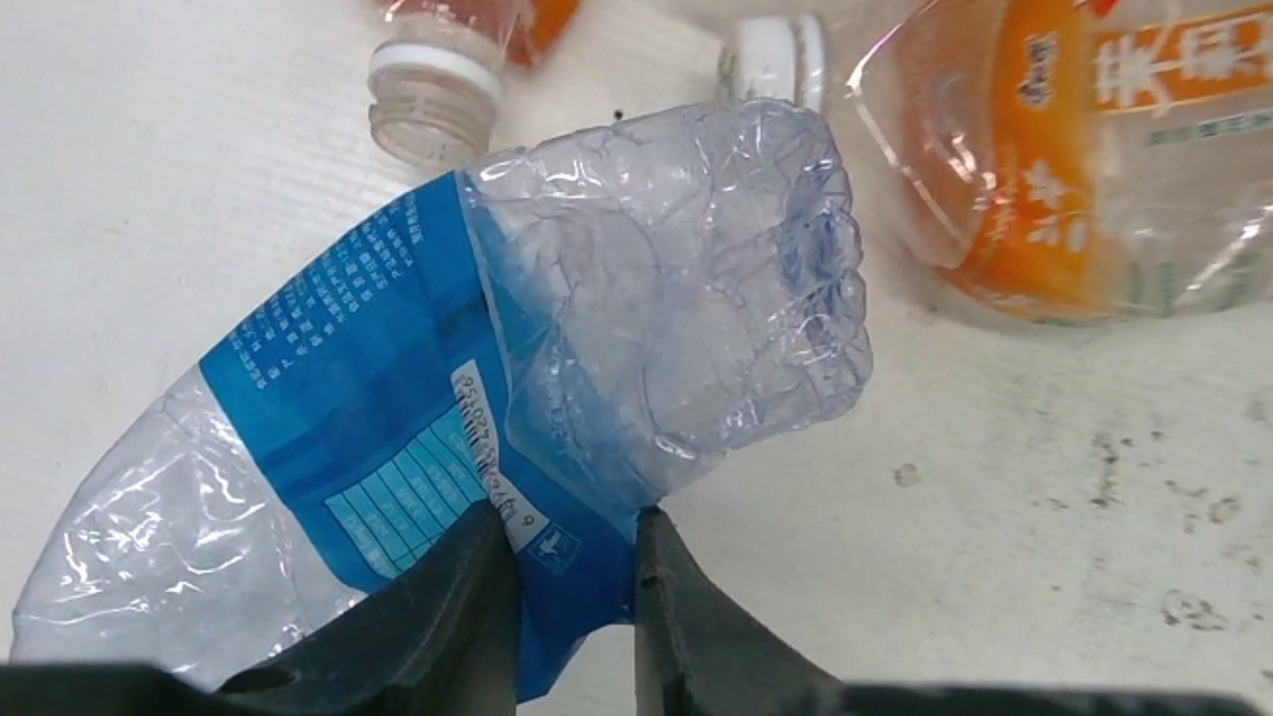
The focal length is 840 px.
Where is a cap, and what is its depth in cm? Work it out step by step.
Location: (775, 43)
Opposite edges: (720, 62), (825, 62)
Size in the image = 825 - 720 = 105 px
Real size: about 2.3 cm
Distance from the camera = focal length * real size / size in the image = 840 * 2.3 / 105 = 18.4 cm
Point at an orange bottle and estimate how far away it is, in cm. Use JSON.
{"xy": [478, 8], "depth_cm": 17.7}
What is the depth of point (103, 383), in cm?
22.2
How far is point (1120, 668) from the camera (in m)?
0.251
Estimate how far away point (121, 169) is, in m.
0.217
